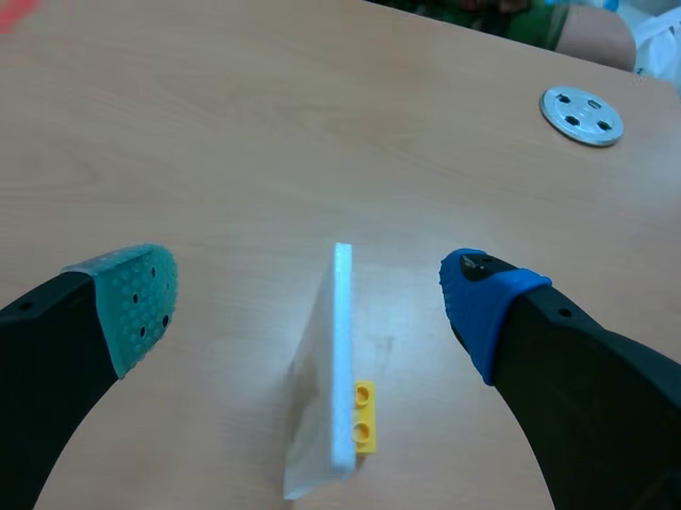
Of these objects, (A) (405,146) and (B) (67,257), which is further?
(A) (405,146)

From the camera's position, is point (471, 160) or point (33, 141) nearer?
point (33, 141)

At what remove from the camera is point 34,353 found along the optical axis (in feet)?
0.260

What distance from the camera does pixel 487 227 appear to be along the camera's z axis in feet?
0.970

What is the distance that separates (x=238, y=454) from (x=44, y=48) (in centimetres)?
31.6

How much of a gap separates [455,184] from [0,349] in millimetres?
286

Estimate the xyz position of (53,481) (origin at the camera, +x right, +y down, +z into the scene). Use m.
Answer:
(-0.125, 0.098, 0.175)

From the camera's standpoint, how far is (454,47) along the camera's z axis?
1.337 feet

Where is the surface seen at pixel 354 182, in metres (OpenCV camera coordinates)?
(0.005, -0.050, 0.294)

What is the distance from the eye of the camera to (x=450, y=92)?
0.368 m

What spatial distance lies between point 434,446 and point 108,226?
0.716 ft

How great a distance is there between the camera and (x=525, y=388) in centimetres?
9.2

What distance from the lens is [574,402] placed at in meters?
0.077

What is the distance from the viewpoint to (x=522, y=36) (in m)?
0.521

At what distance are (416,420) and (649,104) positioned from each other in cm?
42.0

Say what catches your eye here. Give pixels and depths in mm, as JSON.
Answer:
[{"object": "small yellow brick", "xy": [363, 415], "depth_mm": 198}, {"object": "card", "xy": [325, 383], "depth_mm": 112}]

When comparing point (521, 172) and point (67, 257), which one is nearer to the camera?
point (67, 257)

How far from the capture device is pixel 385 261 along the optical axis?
0.869ft
